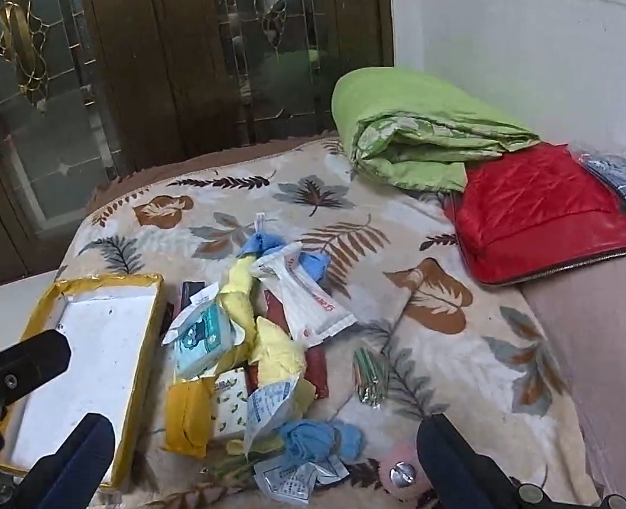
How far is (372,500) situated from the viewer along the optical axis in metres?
0.262

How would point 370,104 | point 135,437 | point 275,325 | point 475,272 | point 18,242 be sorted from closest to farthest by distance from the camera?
point 135,437
point 275,325
point 475,272
point 370,104
point 18,242

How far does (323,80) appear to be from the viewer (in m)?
1.163

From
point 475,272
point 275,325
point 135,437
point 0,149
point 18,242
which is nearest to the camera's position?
point 135,437

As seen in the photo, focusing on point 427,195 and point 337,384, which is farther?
point 427,195

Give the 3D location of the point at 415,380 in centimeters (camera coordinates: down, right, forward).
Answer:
(13.0, 11.3, 36.3)

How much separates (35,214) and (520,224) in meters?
1.530

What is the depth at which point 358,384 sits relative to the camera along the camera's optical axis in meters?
0.337

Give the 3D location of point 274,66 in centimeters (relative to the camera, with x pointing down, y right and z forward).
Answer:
(-63.4, -10.8, 110.2)

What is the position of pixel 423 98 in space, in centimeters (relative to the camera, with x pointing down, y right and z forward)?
(-28.6, 20.4, 59.9)

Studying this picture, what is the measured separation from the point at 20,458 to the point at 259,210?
21.19 inches

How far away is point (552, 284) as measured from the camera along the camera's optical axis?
386 millimetres

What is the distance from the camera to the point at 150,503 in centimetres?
22.7

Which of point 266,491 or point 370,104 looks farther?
point 370,104

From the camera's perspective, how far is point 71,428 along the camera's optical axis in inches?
11.89

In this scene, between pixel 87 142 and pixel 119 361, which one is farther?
pixel 87 142

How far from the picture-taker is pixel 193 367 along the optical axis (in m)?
0.334

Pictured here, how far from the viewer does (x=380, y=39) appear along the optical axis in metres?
1.090

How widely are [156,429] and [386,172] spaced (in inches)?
19.44

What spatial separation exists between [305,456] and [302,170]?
0.597 m

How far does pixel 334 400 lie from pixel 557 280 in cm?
31.0

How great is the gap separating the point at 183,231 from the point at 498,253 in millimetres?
485

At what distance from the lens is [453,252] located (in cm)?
52.7
